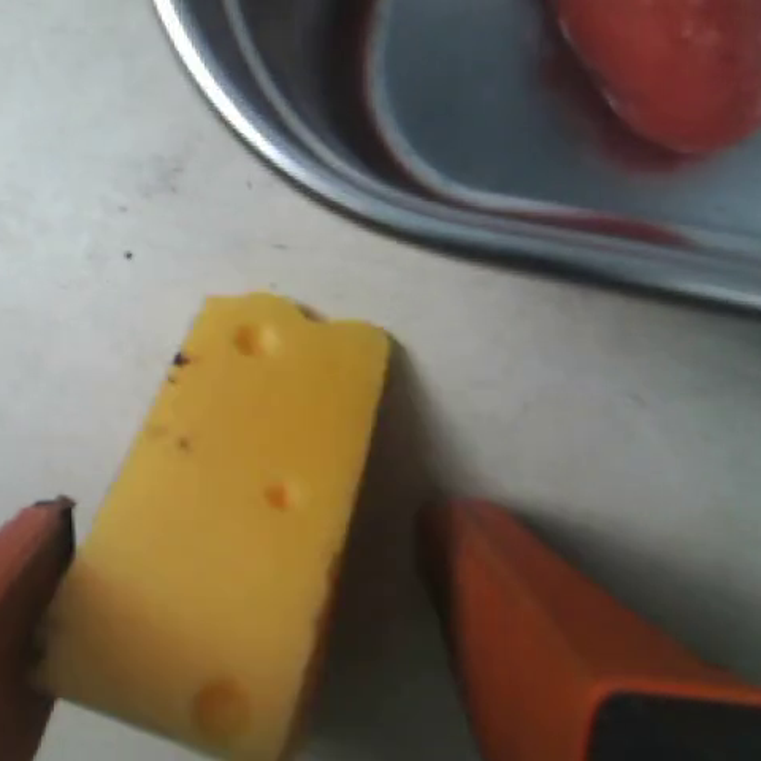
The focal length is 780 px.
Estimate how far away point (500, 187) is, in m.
0.122
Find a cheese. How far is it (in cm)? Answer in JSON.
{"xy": [183, 627], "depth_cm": 9.4}
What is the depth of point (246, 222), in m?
0.135
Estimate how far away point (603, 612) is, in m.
0.085
